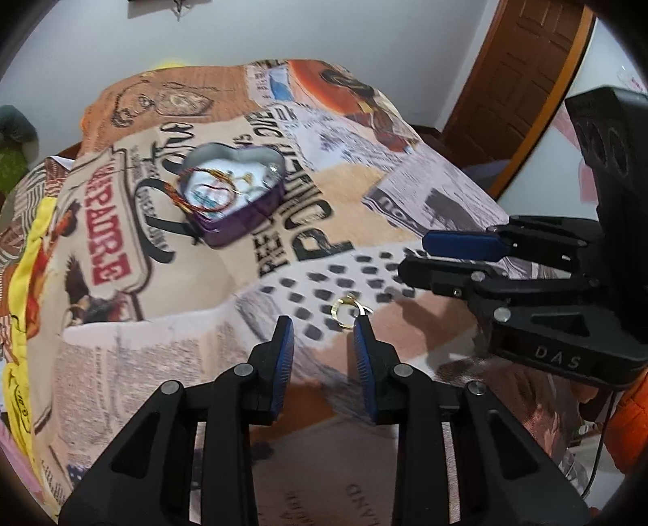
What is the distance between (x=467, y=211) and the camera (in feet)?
0.968

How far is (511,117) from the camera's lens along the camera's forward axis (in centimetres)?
117.8

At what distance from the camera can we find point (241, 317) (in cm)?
14.4

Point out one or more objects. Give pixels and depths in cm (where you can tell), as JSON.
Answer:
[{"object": "printed cloth", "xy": [405, 194], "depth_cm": 26.4}, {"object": "wooden door", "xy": [519, 81]}, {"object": "gold ring", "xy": [344, 312]}, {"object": "red-gold bangle", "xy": [195, 202]}, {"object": "purple heart-shaped tin", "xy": [239, 219], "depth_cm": 19.1}]

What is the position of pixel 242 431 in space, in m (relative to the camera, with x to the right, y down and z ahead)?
(-0.022, 0.046, 0.053)

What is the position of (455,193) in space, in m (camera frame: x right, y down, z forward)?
(0.185, -0.096, 0.310)

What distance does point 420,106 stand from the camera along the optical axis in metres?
1.647

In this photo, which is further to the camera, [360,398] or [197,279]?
[197,279]

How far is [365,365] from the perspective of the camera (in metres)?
0.087

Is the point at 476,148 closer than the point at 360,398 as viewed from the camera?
No

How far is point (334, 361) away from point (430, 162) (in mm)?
345

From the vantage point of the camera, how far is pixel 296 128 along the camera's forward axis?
32.3 centimetres

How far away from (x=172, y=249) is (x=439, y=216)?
277 millimetres

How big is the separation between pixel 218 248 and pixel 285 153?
0.145 meters

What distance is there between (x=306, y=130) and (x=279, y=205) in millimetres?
160

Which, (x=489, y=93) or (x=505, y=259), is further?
(x=489, y=93)

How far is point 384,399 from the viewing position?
6.8 cm

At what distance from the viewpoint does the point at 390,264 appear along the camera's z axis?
0.178 meters
